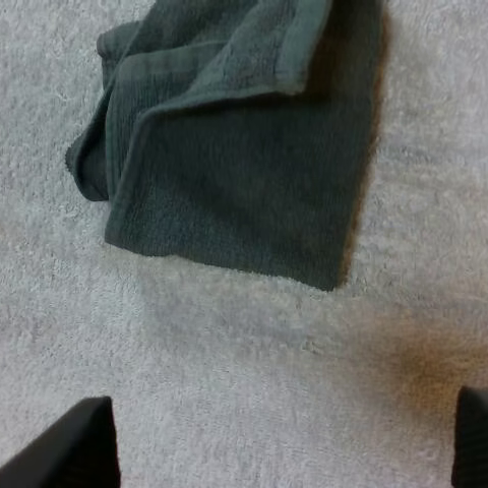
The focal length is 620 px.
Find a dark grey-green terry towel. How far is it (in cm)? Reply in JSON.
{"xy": [227, 137], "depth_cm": 31.1}
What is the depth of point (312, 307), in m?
0.302
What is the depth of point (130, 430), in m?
0.329
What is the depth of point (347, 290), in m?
0.298
